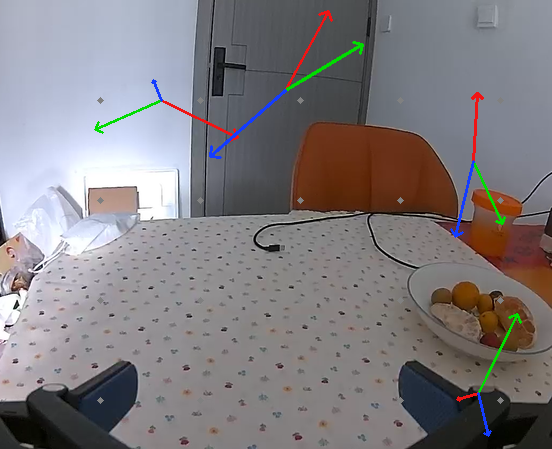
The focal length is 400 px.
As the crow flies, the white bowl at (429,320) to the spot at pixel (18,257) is 177.0 cm.
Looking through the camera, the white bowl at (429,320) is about 38.9 cm away.
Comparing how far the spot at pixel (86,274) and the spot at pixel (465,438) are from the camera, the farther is the spot at pixel (86,274).
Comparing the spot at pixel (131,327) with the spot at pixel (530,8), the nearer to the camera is the spot at pixel (131,327).
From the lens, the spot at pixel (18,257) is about 154.4 cm away.
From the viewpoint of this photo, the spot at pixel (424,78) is 150.1 cm away.
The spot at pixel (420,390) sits 11.3 cm from the camera.
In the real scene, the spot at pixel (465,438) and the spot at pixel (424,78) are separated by 168.2 cm, point to point.
